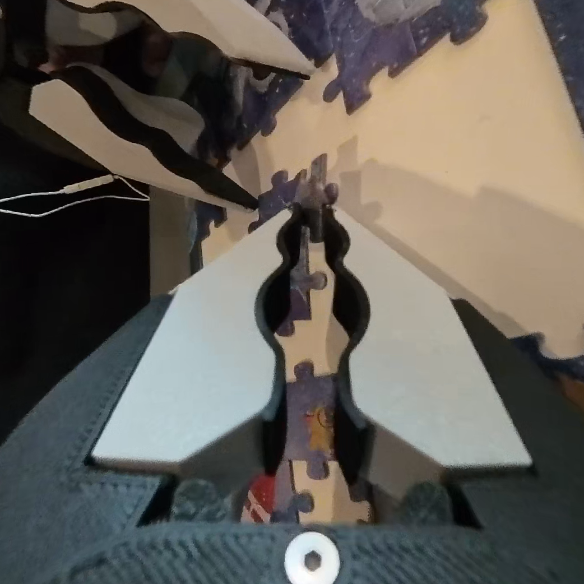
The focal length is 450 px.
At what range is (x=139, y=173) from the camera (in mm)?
188

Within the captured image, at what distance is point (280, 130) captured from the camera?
18.0 cm

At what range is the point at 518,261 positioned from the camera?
100mm

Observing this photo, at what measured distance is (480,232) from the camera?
0.108 metres

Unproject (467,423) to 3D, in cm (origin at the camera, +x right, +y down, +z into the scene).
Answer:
(2.7, 1.9, 7.0)

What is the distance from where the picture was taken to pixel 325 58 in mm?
156

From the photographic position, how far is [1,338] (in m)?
0.308

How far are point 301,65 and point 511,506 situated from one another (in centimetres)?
14.0

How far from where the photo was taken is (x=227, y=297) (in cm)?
9.5

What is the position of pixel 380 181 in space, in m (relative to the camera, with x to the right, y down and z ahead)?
(0.028, -0.036, 0.135)

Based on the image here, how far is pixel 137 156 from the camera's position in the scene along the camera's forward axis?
0.183m

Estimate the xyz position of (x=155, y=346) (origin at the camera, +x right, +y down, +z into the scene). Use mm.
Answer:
(-24, 9, 85)

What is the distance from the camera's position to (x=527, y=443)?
6.7 centimetres
